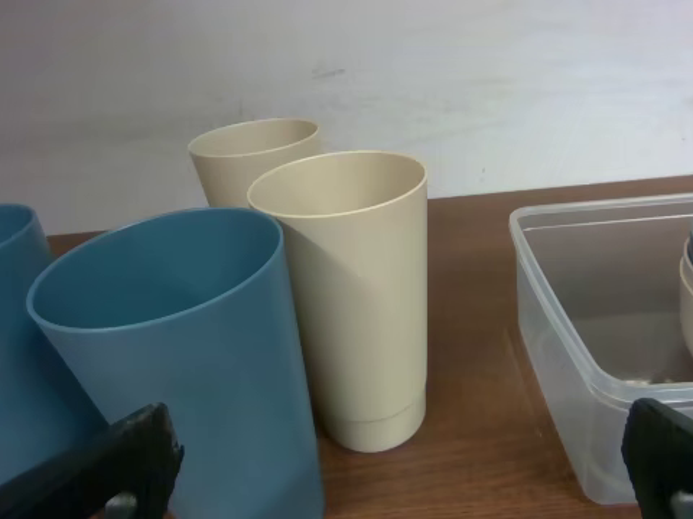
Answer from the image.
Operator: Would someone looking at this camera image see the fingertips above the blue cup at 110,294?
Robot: no
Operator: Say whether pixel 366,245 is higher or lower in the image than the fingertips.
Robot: higher
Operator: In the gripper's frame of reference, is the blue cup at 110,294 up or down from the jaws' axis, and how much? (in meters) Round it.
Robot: down 0.03 meters
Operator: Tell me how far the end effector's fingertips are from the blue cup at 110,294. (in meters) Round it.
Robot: 0.17 meters
